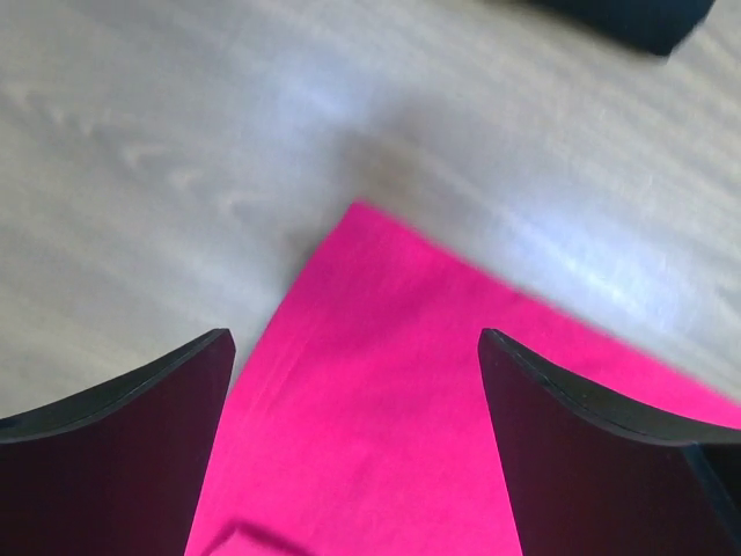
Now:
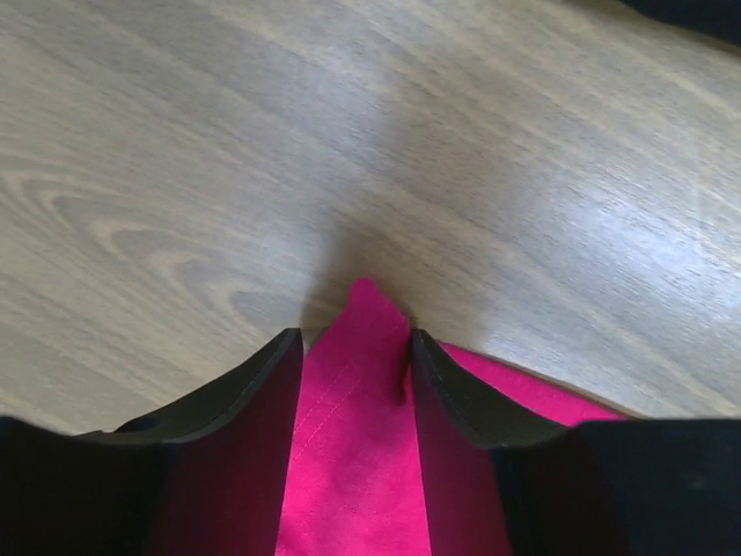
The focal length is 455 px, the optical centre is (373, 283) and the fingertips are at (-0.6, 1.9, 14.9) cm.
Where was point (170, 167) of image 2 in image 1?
[191, 102]
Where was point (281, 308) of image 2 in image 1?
[280, 213]
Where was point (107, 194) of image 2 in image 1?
[137, 123]
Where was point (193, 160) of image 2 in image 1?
[210, 96]
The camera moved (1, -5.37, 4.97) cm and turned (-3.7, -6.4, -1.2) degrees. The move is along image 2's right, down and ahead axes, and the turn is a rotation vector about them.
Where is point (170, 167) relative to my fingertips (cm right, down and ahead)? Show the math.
In image 1: (191, 102)
Lens distortion: small
With the camera's turn undone = (191, 102) rotated by (3.7, 6.4, 1.2) degrees = (248, 71)
Shift in y = 71 - 167 = -96 px
Pixels from centre = 71 - 283 = -212 px
Depth = (focal length × move down - pixels from centre × move ahead) / shift = (455 × (-5.37) - (-212) × 4.97) / (-96) = (-2443.35 - (-1053.64)) / (-96) = -1389.71 / (-96) = 14.5 cm
Right of the camera = (x - centre x) × depth / focal length = (170 - 373) × 14.5 / 455 = -6.5 cm
Down from the camera = (y - centre y) × depth / focal length = (167 - 283) × 14.5 / 455 = -3.7 cm
From the fingertips = (right, down, depth) - fingertips = (-6.5, -3.7, 14.5) - (-0.6, 1.9, 14.9) = (-5.9, -5.6, -0.4) cm
Between the fingers? no
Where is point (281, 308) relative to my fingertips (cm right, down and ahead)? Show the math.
In image 1: (280, 213)
Lens distortion: small
With the camera's turn undone = (280, 213) rotated by (3.7, 6.4, 1.2) degrees = (333, 183)
Shift in y = 183 - 308 = -125 px
Pixels from centre = 183 - 283 = -100 px
Depth = (focal length × move down - pixels from centre × move ahead) / shift = (455 × (-5.37) - (-100) × 4.97) / (-125) = (-2443.35 - (-497)) / (-125) = -1946.35 / (-125) = 15.6 cm
Right of the camera = (x - centre x) × depth / focal length = (281 - 373) × 15.6 / 455 = -3.2 cm
Down from the camera = (y - centre y) × depth / focal length = (308 - 283) × 15.6 / 455 = 0.9 cm
From the fingertips = (right, down, depth) - fingertips = (-3.2, 0.9, 15.6) - (-0.6, 1.9, 14.9) = (-2.6, -1.0, 0.7) cm
Between the fingers? maybe
